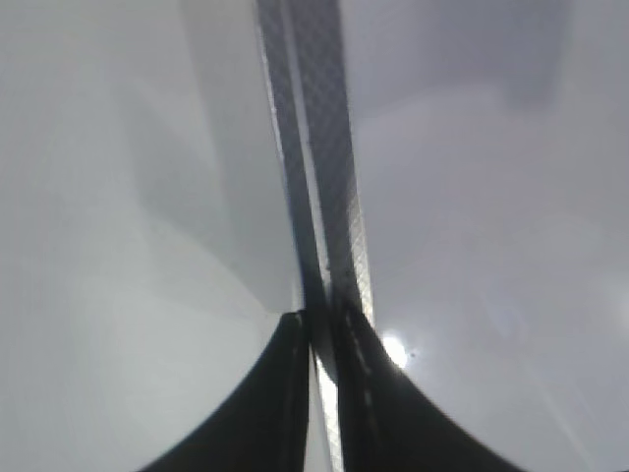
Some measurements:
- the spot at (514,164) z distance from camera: 11.9 centimeters
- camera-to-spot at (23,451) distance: 14.4 centimeters
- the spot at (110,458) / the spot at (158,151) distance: 9.6 centimeters
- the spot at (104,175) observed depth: 11.5 centimeters
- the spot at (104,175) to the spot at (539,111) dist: 10.3 centimeters
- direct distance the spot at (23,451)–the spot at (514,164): 16.0 centimeters
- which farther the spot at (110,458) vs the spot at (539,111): the spot at (110,458)
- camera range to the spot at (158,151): 11.3 centimeters
